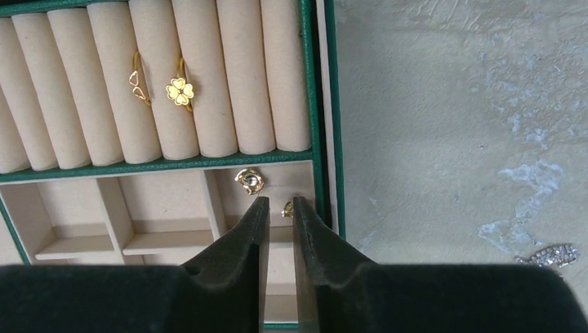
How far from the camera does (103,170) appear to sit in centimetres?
14.7

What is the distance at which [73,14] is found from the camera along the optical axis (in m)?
0.127

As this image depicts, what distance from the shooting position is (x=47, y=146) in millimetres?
149

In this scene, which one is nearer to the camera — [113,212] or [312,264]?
[312,264]

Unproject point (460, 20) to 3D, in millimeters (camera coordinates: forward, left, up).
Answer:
(169, -79, 69)

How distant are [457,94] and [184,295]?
0.589 ft

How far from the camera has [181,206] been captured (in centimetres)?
16.8

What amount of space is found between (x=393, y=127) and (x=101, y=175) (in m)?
0.143

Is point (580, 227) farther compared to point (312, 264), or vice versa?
point (580, 227)

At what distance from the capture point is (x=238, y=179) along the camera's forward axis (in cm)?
15.6

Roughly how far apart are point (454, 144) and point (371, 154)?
4.3cm

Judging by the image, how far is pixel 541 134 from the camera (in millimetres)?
185

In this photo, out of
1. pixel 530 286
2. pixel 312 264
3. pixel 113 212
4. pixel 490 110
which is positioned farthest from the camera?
pixel 490 110

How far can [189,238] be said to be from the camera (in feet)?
0.553

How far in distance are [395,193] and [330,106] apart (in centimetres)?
9.6

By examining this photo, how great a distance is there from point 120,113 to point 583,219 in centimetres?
24.5

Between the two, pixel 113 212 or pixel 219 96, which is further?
pixel 113 212

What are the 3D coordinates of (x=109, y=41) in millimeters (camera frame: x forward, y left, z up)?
(130, 69, 47)

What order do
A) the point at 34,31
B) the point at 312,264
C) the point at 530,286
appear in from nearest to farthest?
the point at 530,286, the point at 312,264, the point at 34,31

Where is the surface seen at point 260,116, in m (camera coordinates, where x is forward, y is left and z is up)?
(0.136, 0.013, 0.019)

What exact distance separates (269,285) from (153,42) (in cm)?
12.3

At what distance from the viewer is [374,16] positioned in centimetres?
17.1

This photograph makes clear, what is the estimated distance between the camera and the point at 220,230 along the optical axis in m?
0.159
